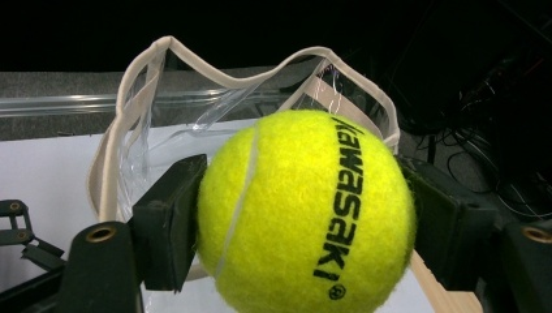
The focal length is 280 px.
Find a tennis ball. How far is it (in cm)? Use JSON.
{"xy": [307, 214], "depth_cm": 6.5}
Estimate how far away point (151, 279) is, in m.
0.07
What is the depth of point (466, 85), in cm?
147.7
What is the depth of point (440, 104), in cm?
147.6
